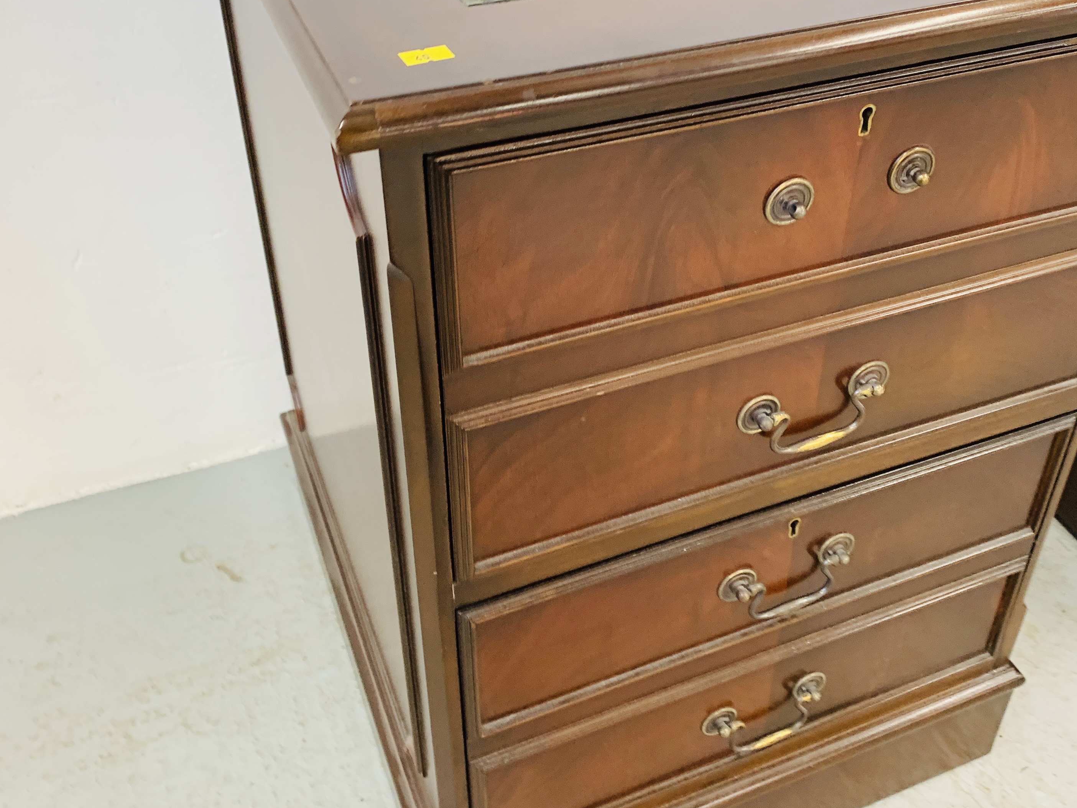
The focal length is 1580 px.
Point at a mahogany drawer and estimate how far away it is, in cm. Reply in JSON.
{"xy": [739, 154], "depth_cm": 82.7}
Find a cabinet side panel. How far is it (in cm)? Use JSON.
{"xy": [323, 318], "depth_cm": 107.5}
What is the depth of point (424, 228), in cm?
77.6
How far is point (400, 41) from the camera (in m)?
0.750
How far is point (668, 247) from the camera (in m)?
0.840
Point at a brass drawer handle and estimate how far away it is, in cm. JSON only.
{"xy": [781, 420], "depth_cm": 94.6}
